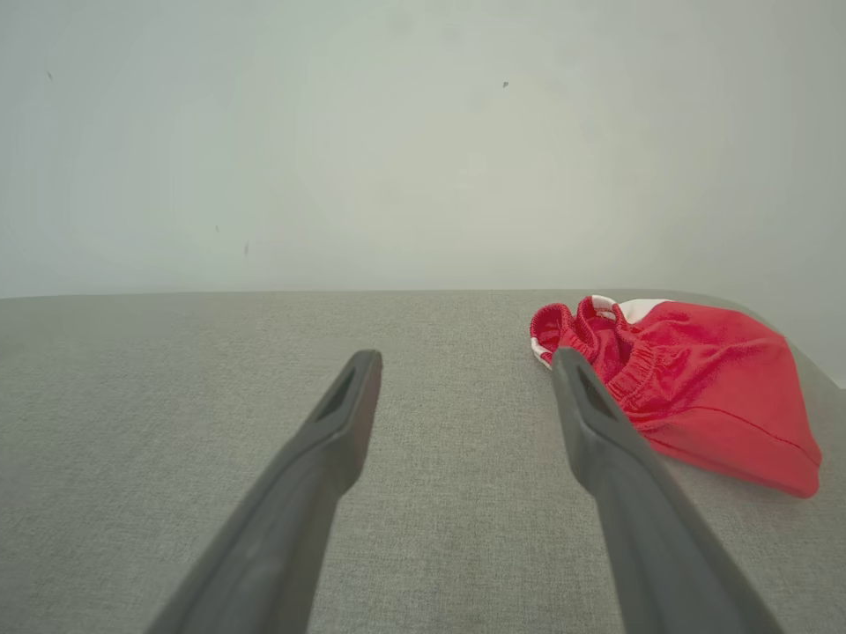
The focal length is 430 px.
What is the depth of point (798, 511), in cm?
23.7
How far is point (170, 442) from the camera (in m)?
0.292
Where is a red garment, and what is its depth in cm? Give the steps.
Location: (694, 366)
Opposite edges: (530, 333), (806, 415)
Size in pixels = sqrt((806 - 530)^2 + (415 - 333)^2) = 288 px
Real size ≈ 18.0 cm
Depth = focal length * real size / size in pixels = 430 * 18.0 / 288 = 26.9 cm
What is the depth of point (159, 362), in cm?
37.3
